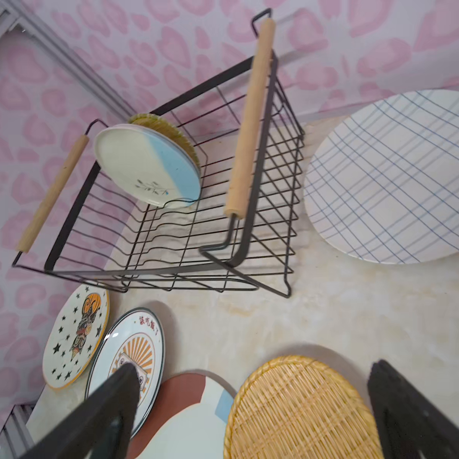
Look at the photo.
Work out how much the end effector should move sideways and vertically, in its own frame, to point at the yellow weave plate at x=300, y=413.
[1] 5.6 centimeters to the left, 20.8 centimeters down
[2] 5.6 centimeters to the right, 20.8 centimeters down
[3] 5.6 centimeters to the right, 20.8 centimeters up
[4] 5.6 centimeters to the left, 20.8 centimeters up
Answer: 2
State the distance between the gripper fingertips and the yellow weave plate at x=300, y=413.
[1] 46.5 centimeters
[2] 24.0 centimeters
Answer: 2
